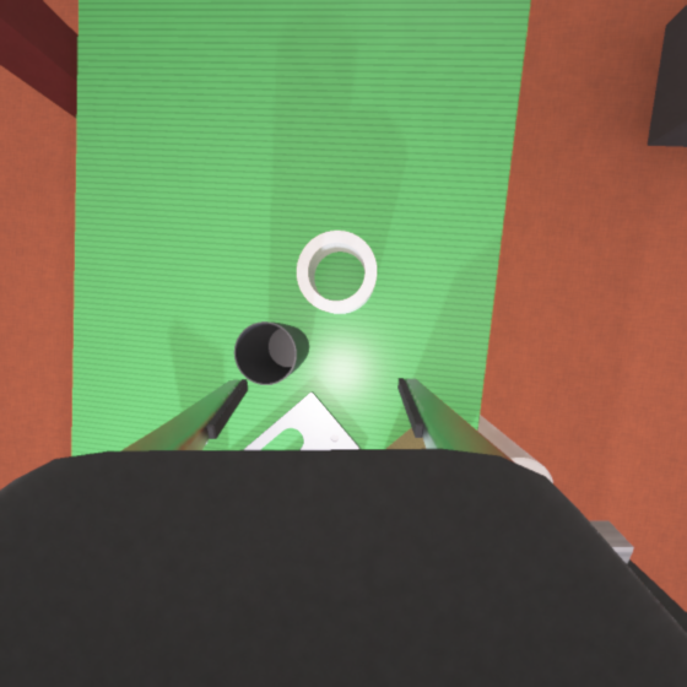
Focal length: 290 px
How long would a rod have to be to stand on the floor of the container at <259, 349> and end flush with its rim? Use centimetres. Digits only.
9.9
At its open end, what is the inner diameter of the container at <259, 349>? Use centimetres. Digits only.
7.1
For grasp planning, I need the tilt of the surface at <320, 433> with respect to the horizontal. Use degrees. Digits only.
0
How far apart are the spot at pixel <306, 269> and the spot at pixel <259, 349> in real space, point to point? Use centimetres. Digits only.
13.0
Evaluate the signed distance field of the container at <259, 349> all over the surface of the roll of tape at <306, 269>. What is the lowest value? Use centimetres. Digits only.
4.0
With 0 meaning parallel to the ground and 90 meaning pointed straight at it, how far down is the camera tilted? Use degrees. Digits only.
84
